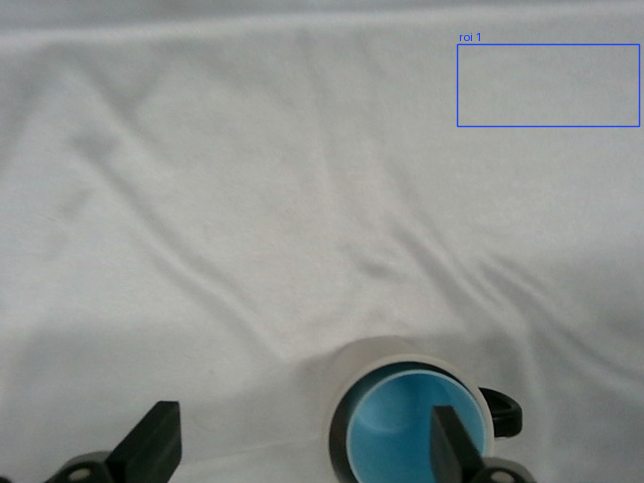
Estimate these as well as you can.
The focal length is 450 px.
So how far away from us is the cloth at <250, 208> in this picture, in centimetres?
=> Approximately 32.2 cm.
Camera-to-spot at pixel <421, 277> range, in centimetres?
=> 32.5 cm from the camera.
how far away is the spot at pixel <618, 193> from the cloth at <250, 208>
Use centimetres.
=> Best guess: 27.9 cm.
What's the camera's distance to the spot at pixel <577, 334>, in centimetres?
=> I'd say 32.8 cm.
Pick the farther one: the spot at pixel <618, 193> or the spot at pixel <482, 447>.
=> The spot at pixel <618, 193> is more distant.
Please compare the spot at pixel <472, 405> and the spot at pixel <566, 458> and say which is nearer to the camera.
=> Looks like the spot at pixel <472, 405>.
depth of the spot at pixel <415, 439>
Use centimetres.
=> About 29.2 cm from the camera.
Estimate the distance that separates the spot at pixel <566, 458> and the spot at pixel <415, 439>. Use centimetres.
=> roughly 12.9 cm
